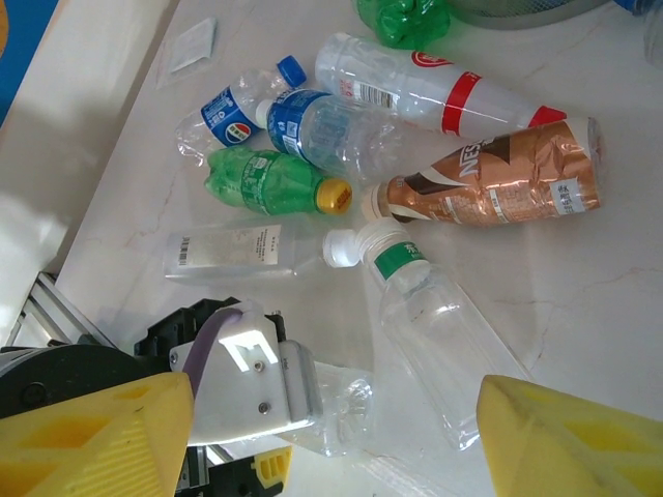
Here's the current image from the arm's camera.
Operator: If I rotate the picture 90 degrees clockwise, is the gripper above or below the Pepsi logo?
Robot: below
Operator: Counting items across the picture from one side, which side, right or left, should you count from for the brown bottle at (497,181) to be counted after the Pepsi logo?
Robot: left
